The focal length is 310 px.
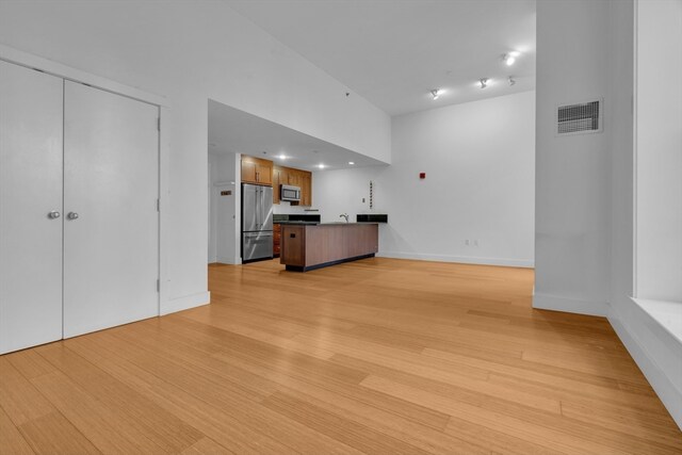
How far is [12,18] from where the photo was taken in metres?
2.02

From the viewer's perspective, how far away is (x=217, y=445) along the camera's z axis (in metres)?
1.18

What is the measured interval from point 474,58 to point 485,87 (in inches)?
49.0

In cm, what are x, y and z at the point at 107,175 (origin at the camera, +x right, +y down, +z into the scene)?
(-186, -42, 248)

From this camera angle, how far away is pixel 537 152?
319 cm

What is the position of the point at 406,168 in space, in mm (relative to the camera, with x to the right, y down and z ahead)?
(1522, -1361, 7250)

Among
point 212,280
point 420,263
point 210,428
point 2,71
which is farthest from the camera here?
point 420,263

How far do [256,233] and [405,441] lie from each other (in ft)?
19.4

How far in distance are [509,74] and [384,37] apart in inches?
94.6

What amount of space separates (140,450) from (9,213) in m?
1.86

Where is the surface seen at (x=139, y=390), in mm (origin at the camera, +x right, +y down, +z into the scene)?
(-1018, 822, 1574)

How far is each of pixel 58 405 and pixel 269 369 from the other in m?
0.97

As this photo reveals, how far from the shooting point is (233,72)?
352cm

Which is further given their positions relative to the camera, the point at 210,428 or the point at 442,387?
the point at 442,387

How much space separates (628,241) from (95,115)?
13.2ft

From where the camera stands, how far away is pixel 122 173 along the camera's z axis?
8.45ft

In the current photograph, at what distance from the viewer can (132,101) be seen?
104 inches

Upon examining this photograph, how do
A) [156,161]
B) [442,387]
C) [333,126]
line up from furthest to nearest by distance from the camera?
[333,126] → [156,161] → [442,387]

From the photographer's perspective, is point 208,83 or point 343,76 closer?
point 208,83

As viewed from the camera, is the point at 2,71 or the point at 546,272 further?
the point at 546,272

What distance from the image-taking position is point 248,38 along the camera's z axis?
3723mm

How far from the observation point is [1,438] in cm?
124

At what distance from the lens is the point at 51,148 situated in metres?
2.19
